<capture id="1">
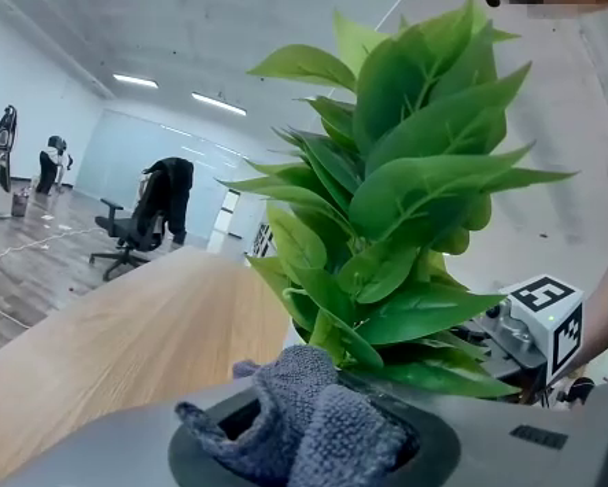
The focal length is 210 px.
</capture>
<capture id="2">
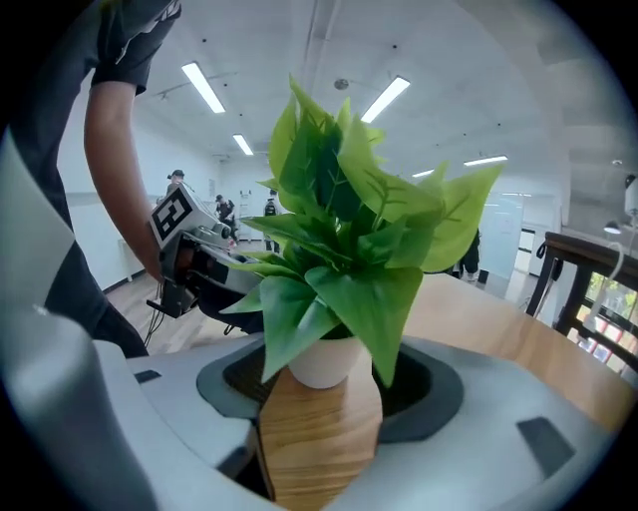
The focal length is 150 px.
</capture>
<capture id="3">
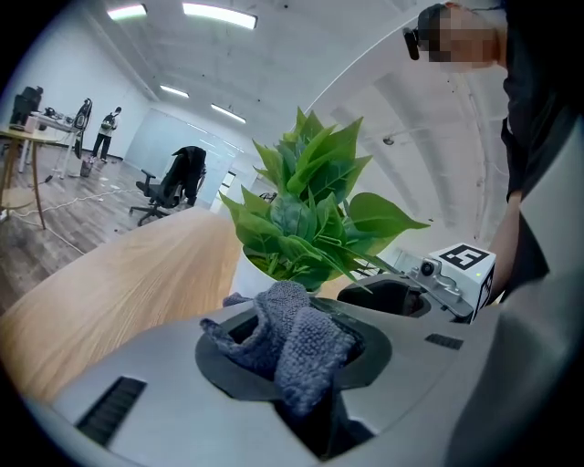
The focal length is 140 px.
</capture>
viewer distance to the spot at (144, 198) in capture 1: 5 feet.
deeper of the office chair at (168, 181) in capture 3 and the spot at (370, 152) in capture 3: The spot at (370, 152) in capture 3.
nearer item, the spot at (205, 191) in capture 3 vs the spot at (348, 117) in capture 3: The spot at (348, 117) in capture 3.
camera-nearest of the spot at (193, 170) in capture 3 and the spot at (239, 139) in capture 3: The spot at (193, 170) in capture 3.
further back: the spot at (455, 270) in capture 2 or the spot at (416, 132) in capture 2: The spot at (416, 132) in capture 2.
